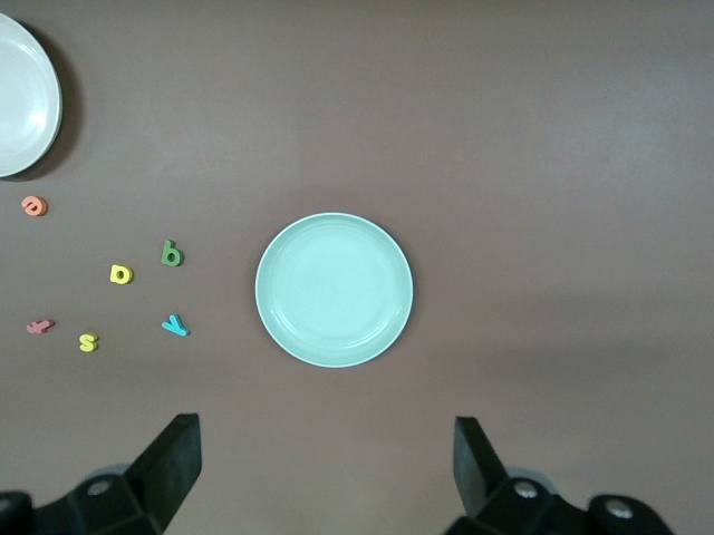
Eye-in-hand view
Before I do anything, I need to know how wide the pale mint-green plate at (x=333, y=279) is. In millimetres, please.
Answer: 197 mm.
